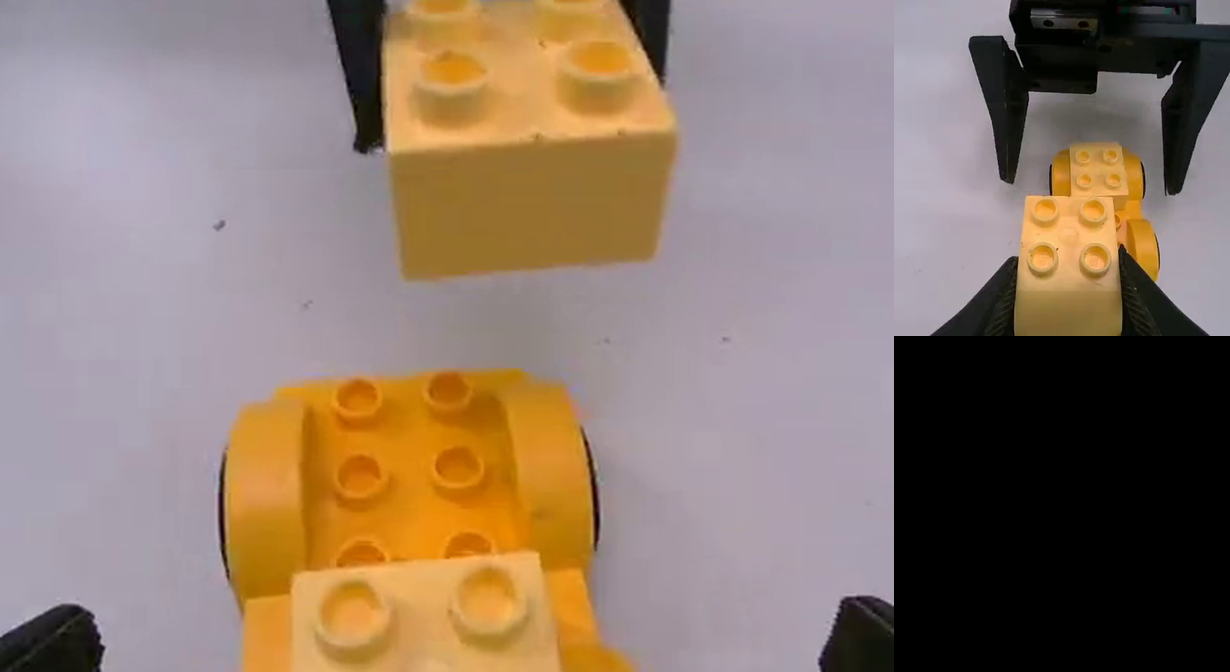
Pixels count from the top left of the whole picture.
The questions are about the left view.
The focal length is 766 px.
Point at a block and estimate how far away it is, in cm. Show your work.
Position in the image: (527, 182)
Edge pixels: (387, 136), (673, 112)
Size in pixels = √((673 - 387)² + (136 - 112)²) = 287 px
True size ≈ 3.2 cm
Distance from the camera = focal length × true size / size in pixels = 766 × 3.2 / 287 = 8.5 cm
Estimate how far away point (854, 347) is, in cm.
17.7
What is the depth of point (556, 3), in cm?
9.4
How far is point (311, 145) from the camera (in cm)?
23.0
